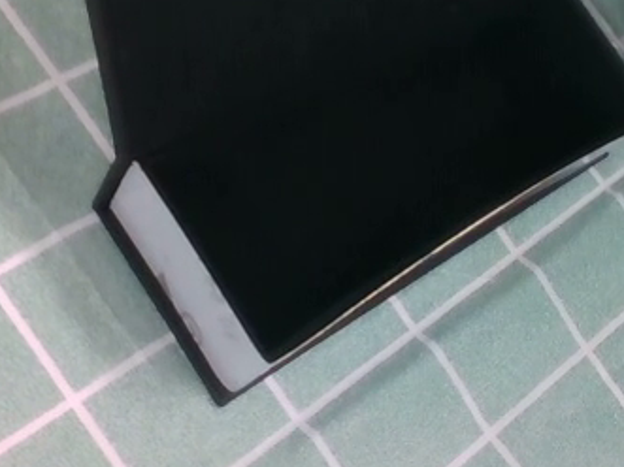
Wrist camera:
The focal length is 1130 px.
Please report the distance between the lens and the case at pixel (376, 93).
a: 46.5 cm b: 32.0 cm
b

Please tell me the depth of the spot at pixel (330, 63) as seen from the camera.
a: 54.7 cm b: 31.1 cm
b

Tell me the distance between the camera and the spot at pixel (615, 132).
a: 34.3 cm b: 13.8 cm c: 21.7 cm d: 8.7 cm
a

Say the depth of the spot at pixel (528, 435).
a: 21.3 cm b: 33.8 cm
b

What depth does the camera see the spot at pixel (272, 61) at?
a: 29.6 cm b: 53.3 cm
a

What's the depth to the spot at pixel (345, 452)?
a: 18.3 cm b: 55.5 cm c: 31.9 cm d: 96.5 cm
c

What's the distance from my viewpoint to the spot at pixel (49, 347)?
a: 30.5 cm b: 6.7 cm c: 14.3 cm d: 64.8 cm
a

